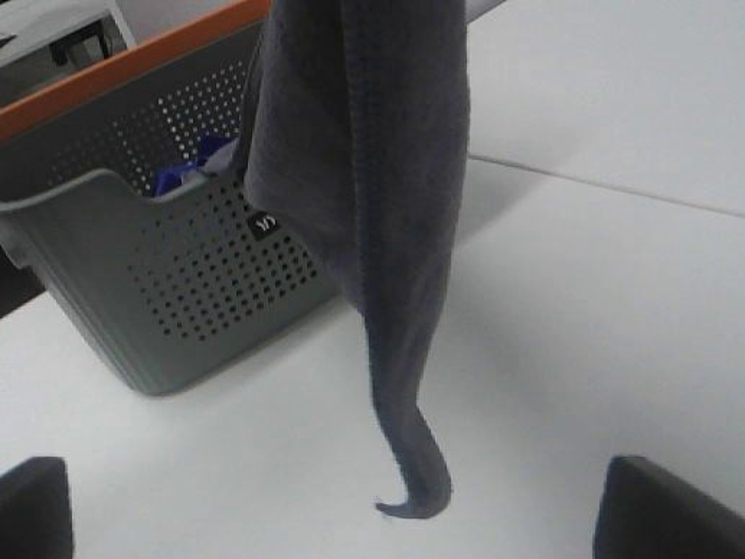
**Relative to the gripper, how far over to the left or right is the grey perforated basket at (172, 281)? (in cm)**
From here, 10.5 cm to the left.

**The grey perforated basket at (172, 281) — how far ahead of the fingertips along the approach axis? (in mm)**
Estimated 378 mm.

